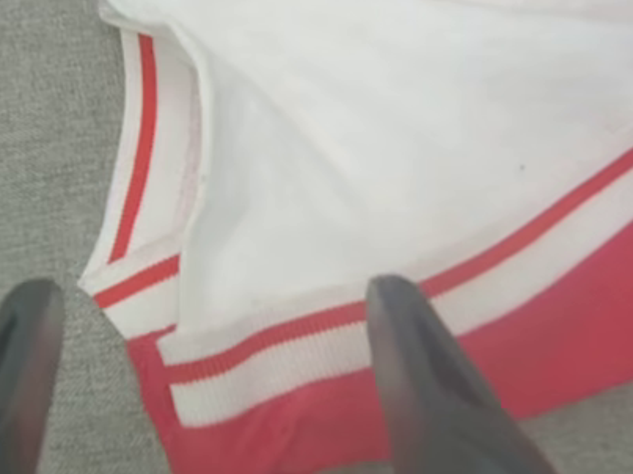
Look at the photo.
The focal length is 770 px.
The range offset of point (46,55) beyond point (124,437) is 4.2 centimeters.
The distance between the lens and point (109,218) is 17.0 centimeters.
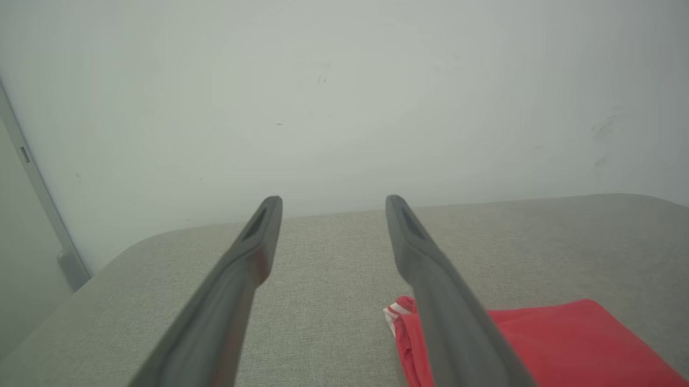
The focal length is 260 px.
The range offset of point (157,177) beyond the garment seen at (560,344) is 40.7 centimeters.
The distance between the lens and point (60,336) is 28.4 centimeters.
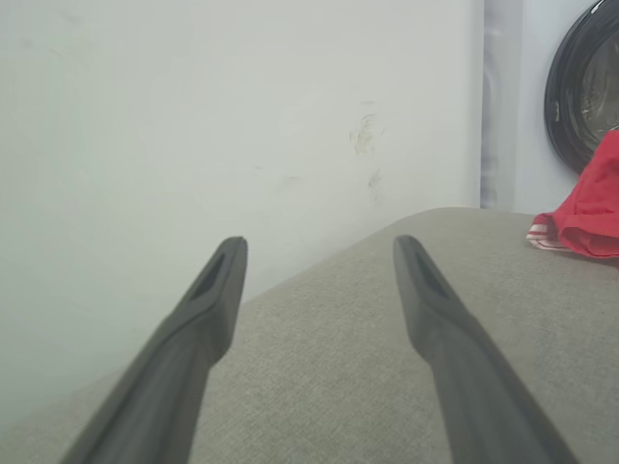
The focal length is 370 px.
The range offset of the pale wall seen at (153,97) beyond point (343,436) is 23.3 centimeters.
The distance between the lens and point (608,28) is 80.8 centimeters.
